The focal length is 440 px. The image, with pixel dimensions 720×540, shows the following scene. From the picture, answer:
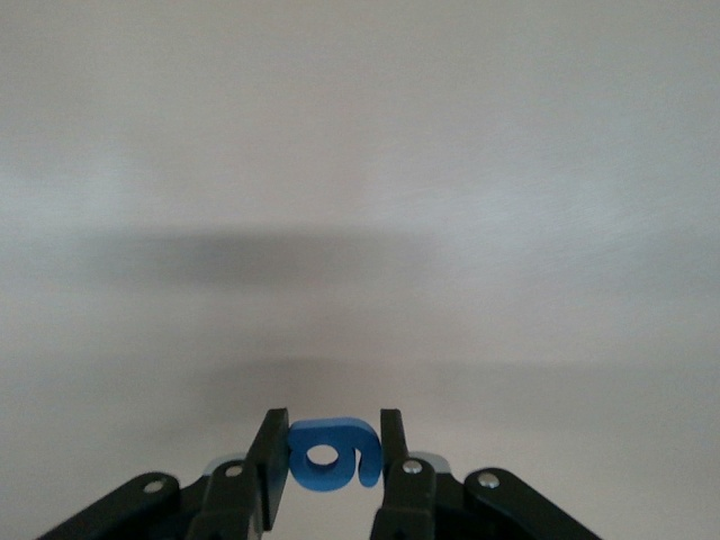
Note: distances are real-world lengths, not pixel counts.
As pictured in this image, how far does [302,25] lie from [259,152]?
71 millimetres

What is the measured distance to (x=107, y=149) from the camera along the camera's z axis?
0.786ft

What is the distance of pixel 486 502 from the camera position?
10.1 centimetres

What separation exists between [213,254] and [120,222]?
0.182 ft

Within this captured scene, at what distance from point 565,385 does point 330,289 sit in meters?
0.14

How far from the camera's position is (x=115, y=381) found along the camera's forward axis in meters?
0.25

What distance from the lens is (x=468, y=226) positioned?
9.28 inches

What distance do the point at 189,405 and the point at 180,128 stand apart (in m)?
0.16

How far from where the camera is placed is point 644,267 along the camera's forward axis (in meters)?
0.23

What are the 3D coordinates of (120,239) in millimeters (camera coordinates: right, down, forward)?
(-136, -18, 243)

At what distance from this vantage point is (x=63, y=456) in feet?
0.83

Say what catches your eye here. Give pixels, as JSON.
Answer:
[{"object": "small blue letter", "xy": [327, 456]}]

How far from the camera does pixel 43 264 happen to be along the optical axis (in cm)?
24.6

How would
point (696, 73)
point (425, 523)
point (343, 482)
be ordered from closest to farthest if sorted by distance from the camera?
1. point (425, 523)
2. point (343, 482)
3. point (696, 73)

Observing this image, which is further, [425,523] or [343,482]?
[343,482]

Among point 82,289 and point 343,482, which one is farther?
point 82,289

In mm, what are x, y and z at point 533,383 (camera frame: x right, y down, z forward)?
(95, 62, 240)

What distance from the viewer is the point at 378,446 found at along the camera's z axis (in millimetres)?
143
